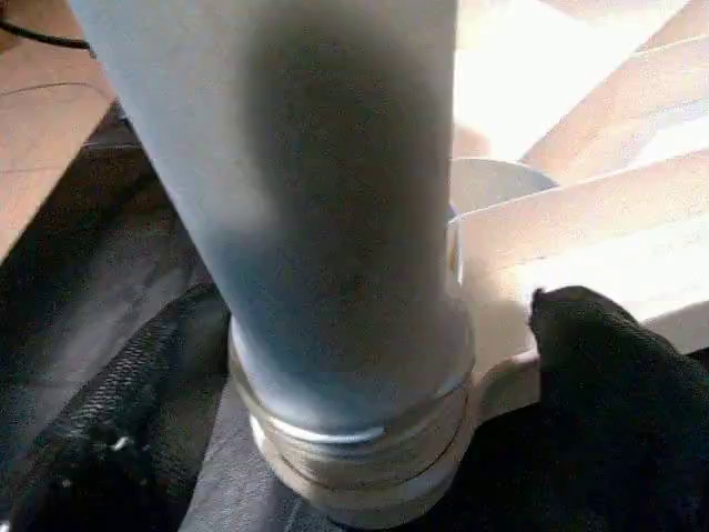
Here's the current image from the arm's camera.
Input: Say whether the spot at (253, 470) is located less than 6.2 cm from the camera that shot this.
Output: No
Input: Depth difference? the spot at (169, 219) vs. the spot at (267, 480).
Output: Roughly 9.3 cm
Input: Estimate how far the spot at (169, 219) lies from the spot at (546, 465) in the physical scene.
Output: Roughly 21.3 cm
Input: From the camera, how far is the spot at (546, 465)?
Output: Roughly 14.5 cm
Input: Say how far the spot at (253, 470) is from the spot at (260, 479).
Output: Roughly 0.4 cm
Input: What distance separates the spot at (260, 479) from the camera?
Output: Roughly 15.0 cm
